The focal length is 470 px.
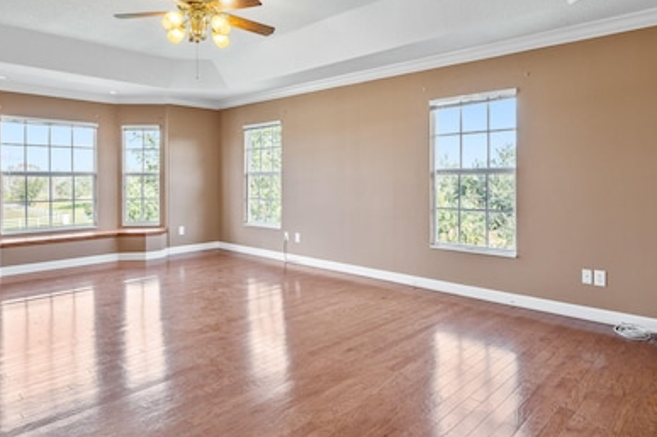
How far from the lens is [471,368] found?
3237mm

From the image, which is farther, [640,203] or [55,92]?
[55,92]

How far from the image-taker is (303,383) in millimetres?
3030

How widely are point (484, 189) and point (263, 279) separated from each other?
9.47ft

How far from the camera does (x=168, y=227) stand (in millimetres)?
7572

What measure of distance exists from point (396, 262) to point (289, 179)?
7.17ft

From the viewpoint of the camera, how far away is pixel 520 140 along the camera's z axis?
4.51 m

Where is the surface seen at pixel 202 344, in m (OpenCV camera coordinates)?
(-0.98, 0.95, 3.72)

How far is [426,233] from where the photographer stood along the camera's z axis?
535cm

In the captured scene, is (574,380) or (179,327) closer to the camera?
(574,380)

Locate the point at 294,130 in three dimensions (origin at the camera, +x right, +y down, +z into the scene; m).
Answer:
(-0.50, -1.33, 6.78)

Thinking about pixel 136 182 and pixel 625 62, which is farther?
pixel 136 182

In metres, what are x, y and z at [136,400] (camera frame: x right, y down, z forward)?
(-1.11, 1.04, 2.81)

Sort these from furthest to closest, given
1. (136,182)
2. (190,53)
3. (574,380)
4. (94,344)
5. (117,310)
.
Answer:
(136,182) → (190,53) → (117,310) → (94,344) → (574,380)

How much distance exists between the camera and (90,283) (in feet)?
19.1

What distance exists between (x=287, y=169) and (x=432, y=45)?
3088 millimetres

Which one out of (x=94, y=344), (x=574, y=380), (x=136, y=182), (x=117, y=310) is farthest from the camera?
(x=136, y=182)

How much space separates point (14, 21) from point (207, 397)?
4.16 m

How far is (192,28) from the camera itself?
3.41 metres

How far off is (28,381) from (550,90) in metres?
4.71

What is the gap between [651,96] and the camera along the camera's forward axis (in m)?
3.72

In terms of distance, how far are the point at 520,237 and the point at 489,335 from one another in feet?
3.89

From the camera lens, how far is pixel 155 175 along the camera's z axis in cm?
757
